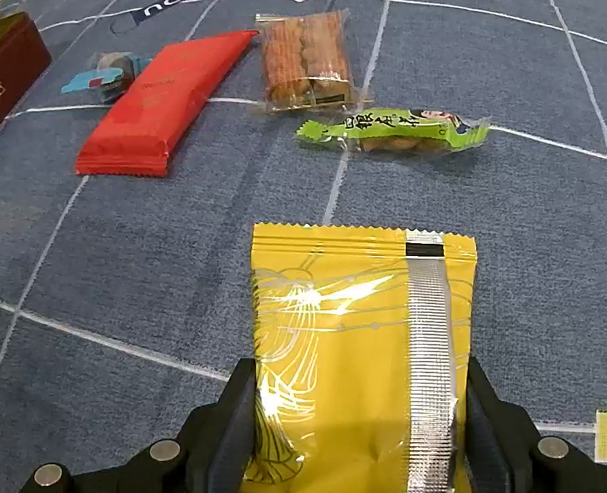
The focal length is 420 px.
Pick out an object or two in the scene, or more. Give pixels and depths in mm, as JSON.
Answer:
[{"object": "yellow foil packet", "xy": [362, 378], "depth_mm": 102}]

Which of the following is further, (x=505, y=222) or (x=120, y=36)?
(x=120, y=36)

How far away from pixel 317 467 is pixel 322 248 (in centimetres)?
6.5

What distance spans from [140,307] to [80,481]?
7.9 centimetres

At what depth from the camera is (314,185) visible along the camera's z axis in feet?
0.53

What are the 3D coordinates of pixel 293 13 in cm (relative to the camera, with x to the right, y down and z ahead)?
(-1.0, -15.1, 24.1)

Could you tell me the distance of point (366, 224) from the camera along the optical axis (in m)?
0.15

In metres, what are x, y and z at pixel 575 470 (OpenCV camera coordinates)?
(0.051, 0.043, 0.058)

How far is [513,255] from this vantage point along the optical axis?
0.446 feet

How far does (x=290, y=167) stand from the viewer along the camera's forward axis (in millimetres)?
169

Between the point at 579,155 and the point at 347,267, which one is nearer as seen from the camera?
the point at 347,267

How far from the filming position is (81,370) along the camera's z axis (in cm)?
13.3

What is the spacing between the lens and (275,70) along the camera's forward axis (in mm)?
183

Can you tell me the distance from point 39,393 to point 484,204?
187mm

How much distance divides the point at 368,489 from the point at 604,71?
25.8 cm

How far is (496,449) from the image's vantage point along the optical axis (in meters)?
0.07

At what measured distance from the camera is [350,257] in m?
0.12
